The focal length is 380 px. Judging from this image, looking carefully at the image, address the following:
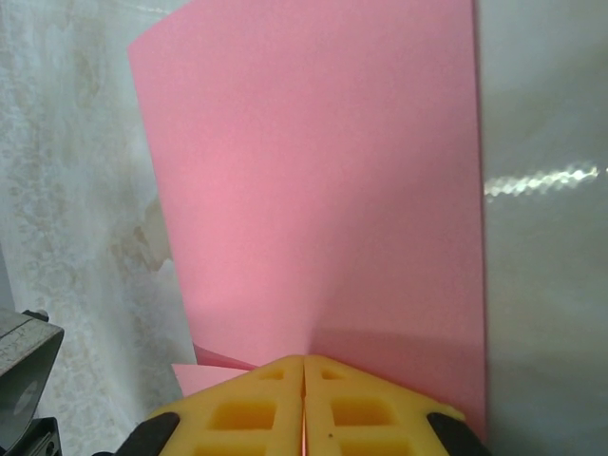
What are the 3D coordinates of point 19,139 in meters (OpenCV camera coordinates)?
(-0.231, -0.075, 0.300)

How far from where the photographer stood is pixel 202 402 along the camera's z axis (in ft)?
0.22

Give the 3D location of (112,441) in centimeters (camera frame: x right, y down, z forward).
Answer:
(-13.1, 14.3, 25.2)

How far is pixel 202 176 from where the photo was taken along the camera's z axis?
0.376 ft

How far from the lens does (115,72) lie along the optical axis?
149 millimetres

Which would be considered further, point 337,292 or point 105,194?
point 105,194

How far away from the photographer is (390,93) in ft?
0.22

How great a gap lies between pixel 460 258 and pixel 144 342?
0.16m

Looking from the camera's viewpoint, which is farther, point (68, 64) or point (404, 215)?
point (68, 64)

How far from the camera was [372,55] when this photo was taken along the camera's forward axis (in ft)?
0.23

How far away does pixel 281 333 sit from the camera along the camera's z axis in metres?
0.10

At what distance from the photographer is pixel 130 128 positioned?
0.15 m

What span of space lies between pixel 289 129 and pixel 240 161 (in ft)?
0.07

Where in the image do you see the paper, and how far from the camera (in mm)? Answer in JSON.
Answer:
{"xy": [313, 181], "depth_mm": 85}

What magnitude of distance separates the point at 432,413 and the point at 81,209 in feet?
0.71

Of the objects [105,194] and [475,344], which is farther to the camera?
[105,194]

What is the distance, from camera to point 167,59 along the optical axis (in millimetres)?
117

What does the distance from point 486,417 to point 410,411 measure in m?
0.01
